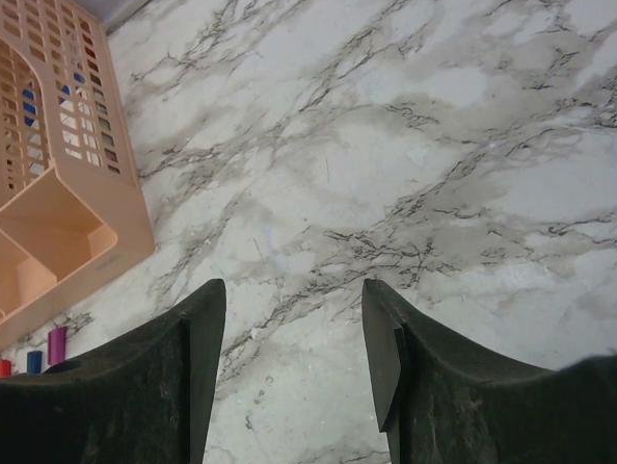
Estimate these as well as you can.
> From where this photo was taken, how far away is point (356,364)? A rough figure will do.
Around 27 cm
> What is the depth value of point (404,348)? A rough figure will do.
Around 9 cm
> Is point (365,35) or is point (482,262) the farther one from the camera?
Point (365,35)
